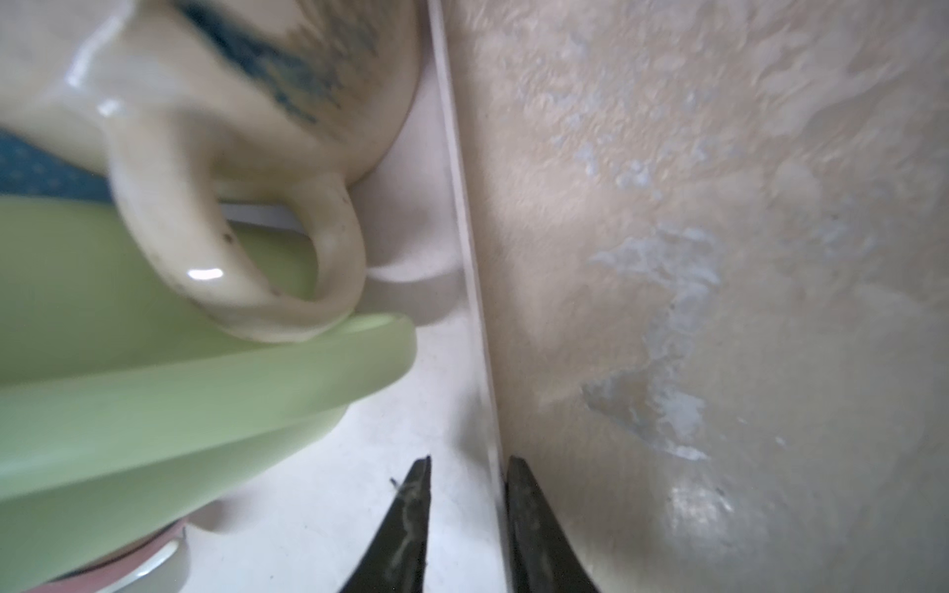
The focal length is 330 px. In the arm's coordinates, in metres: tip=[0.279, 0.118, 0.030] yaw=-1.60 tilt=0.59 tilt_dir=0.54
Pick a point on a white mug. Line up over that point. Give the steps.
White mug: pixel (215, 100)
Where the gripper would land: (478, 463)
Error right in the picture ~ -0.028 m
Error up in the picture ~ 0.081 m
Picture right, in the arm's axes = (cos(yaw), sin(yaw)) = (cos(-1.60), sin(-1.60)) = (-0.029, -1.000)
Picture up, in the arm's axes = (-sin(yaw), cos(yaw)) = (1.000, -0.029)
Move = error right * picture right + error up * picture up = -0.028 * (-0.029, -1.000) + 0.081 * (1.000, -0.029) = (0.082, 0.026) m
Goal = tip + move = (0.279, 0.118) + (0.082, 0.026) = (0.361, 0.144) m
Distance to move = sqrt(0.082**2 + 0.026**2) = 0.086 m
Already lined up (within 0.02 m)? 0.086 >= 0.02, so no
